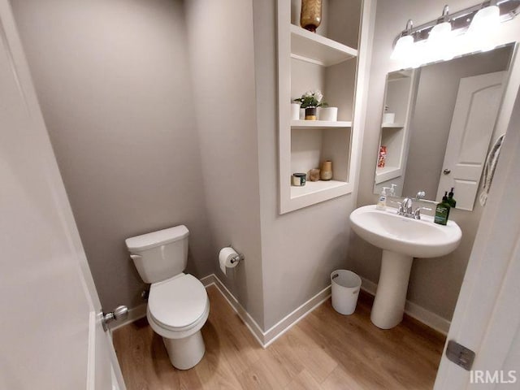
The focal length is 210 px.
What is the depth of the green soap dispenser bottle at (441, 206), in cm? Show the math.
Edges: (446, 191), (439, 224)
Real size ≈ 21.2 cm
Apparent size = √((446 - 439)² + (224 - 191)²) = 34 px
Distance = focal length × real size / apparent size = 210 × 21.2 / 34 = 130.9 cm
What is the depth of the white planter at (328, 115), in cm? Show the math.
Edges: (318, 114), (337, 114)
Real size ≈ 13.9 cm
Apparent size = 337 - 318 = 19 px
Distance = focal length × real size / apparent size = 210 × 13.9 / 19 = 153.6 cm
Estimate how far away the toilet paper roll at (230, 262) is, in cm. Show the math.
Edges: (225, 246), (225, 274)
Real size ≈ 19.6 cm
Apparent size = 274 - 246 = 28 px
Distance = focal length × real size / apparent size = 210 × 19.6 / 28 = 147.0 cm
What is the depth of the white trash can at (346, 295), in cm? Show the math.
Edges: (346, 269), (346, 315)
Real size ≈ 37.1 cm
Apparent size = 315 - 269 = 46 px
Distance = focal length × real size / apparent size = 210 × 37.1 / 46 = 169.4 cm
